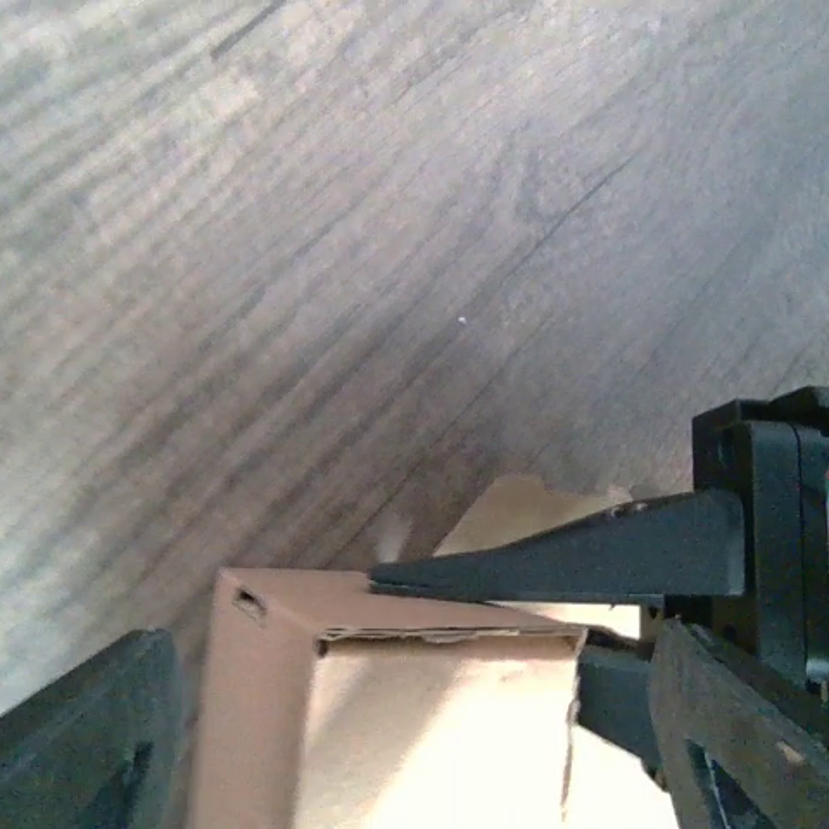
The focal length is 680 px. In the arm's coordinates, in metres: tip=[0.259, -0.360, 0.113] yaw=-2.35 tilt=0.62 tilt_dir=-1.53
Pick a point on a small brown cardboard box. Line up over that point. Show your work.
Small brown cardboard box: at (361, 708)
Where the gripper would land: (337, 608)
Offset right in the picture ≈ 0.000 m
Offset up in the picture ≈ -0.014 m
Picture right, in the arm's axes = (cos(yaw), sin(yaw)) = (cos(-2.35), sin(-2.35)) = (-0.703, -0.711)
Picture up, in the arm's axes = (-sin(yaw), cos(yaw)) = (0.711, -0.703)
Move = offset right × picture right + offset up × picture up = 0.000 × (-0.703, -0.711) + (-0.014) × (0.711, -0.703) = (-0.010, 0.010) m
Target = tip + move = (0.259, -0.360) + (-0.010, 0.010) = (0.249, -0.350) m
Length of the move = √((-0.010)² + 0.010²) = 0.014 m
Already lined up (within 0.02 m)? 0.014 < 0.02, so yes
